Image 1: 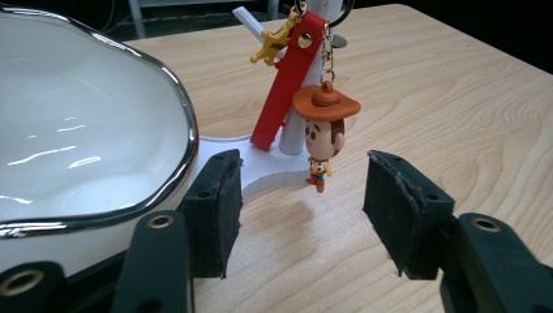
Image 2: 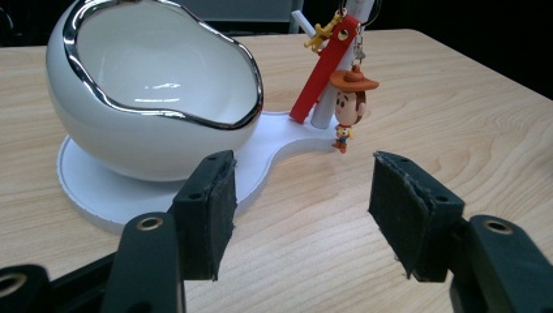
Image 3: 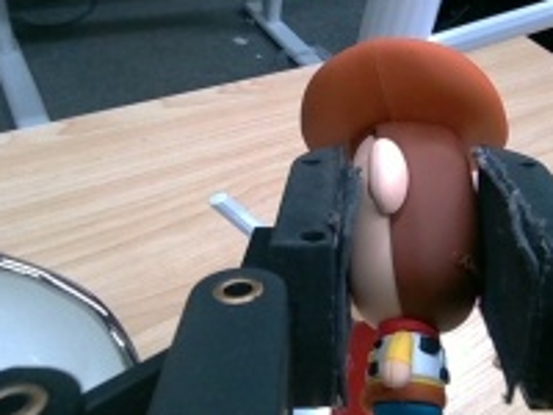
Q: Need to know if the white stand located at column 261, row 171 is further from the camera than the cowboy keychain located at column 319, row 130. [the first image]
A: Yes
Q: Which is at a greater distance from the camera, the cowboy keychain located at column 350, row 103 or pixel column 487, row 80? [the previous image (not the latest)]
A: Pixel column 487, row 80
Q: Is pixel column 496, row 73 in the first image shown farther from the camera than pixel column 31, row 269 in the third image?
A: Yes
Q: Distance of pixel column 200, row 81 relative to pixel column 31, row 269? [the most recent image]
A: 144.0 centimeters
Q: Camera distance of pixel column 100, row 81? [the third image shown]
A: 157.4 centimeters
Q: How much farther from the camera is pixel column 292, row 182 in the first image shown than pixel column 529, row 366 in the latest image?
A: 14.7 centimeters
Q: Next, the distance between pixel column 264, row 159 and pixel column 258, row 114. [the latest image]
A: 5.2 centimeters
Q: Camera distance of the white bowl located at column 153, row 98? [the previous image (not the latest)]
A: 23.4 centimeters
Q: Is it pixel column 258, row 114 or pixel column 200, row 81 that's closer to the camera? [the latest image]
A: Pixel column 258, row 114
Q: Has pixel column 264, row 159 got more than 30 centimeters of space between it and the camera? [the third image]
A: Yes
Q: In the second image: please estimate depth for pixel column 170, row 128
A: 15.2 centimeters
